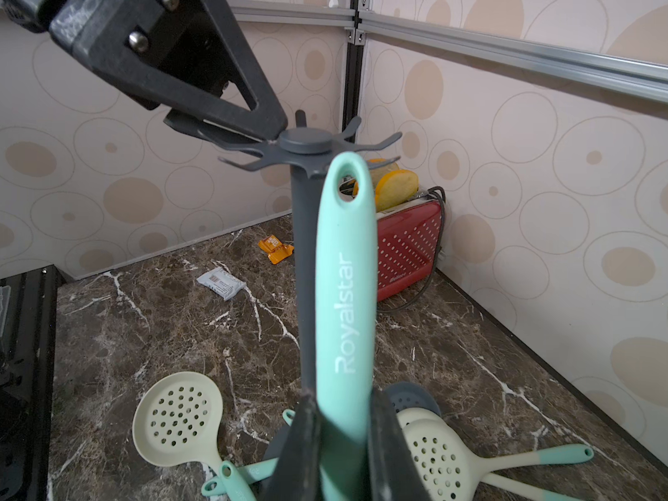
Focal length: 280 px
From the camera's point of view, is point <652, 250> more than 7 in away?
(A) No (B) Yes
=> (B) Yes
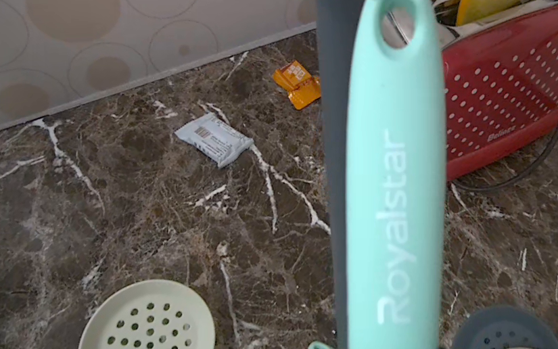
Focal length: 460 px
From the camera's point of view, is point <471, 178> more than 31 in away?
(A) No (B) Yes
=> (A) No
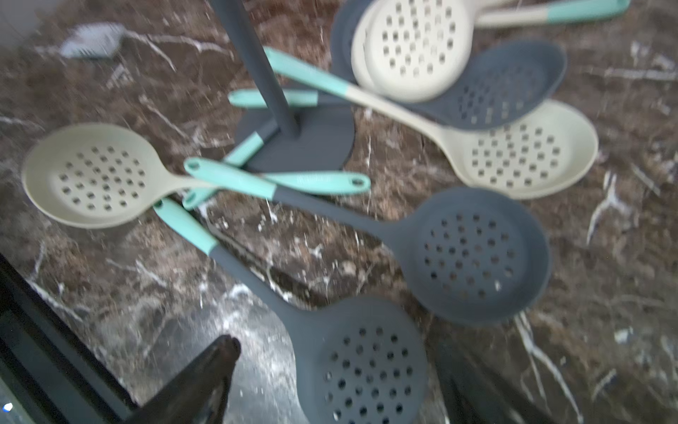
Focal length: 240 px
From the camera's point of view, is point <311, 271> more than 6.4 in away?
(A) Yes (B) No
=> (A) Yes
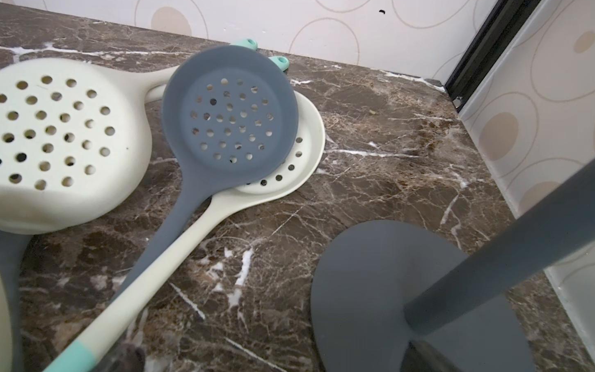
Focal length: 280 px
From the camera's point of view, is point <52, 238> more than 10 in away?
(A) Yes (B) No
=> (B) No
